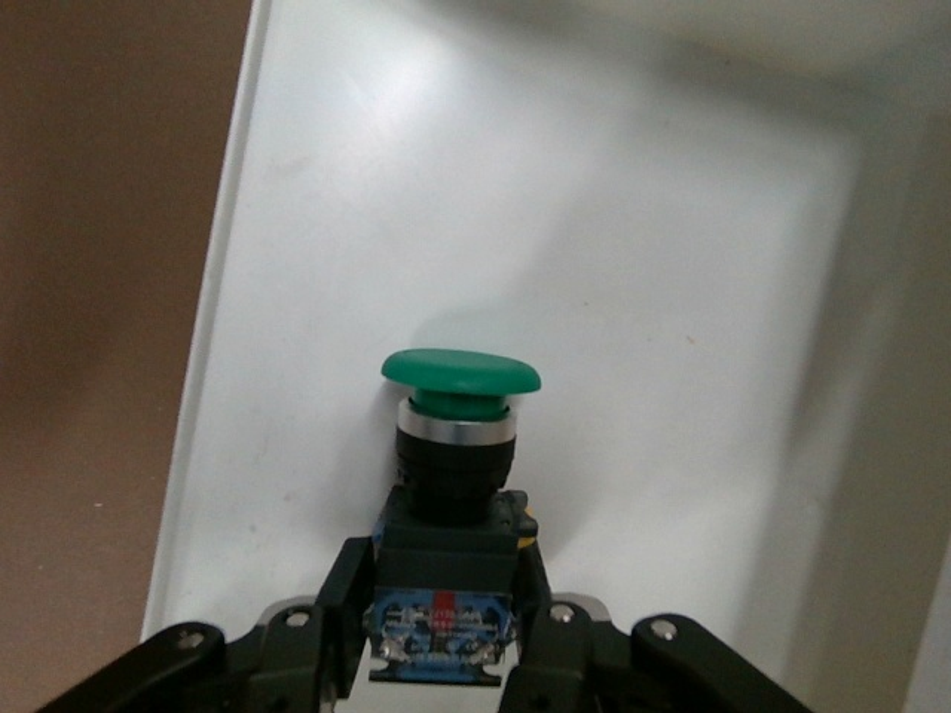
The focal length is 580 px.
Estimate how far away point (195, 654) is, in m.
0.103
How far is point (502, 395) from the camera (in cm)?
13.4
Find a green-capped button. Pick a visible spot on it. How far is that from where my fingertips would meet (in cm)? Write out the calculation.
Where the fingertips would meet: pixel (440, 568), depth ≈ 16.4 cm
Green-capped button: pixel (461, 385), depth ≈ 12.6 cm
Ahead = object depth − fingertip depth = 12.6 − 16.4 = -3.8 cm
Right of the fingertips ≈ 0.7 cm
Down from the fingertips ≈ -5.4 cm
Total distance = √(ahead² + right² + down²) = √((-3.8)² + 0.7² + (-5.4)²) = 6.6 cm
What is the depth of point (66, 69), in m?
0.210
